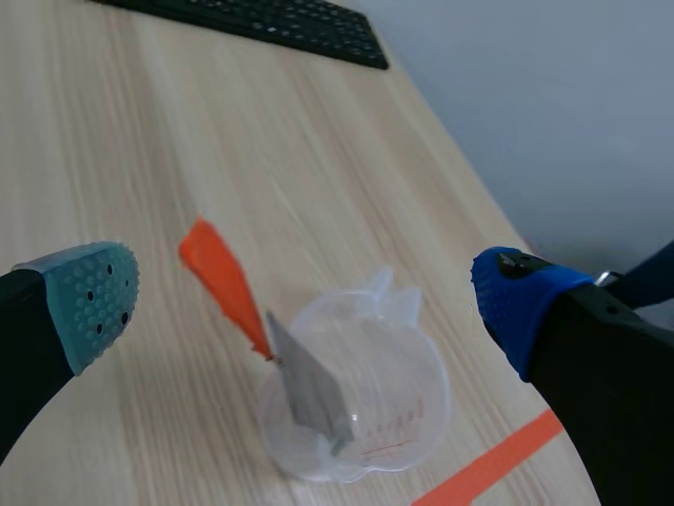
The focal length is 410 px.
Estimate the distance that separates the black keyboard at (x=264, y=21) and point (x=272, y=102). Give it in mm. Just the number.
140

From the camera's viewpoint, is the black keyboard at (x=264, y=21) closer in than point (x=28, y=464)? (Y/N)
N

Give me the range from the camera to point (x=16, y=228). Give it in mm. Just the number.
248

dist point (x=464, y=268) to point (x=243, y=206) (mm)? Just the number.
238

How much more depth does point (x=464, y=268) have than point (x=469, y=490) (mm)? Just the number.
142

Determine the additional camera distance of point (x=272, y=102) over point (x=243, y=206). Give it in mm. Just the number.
96

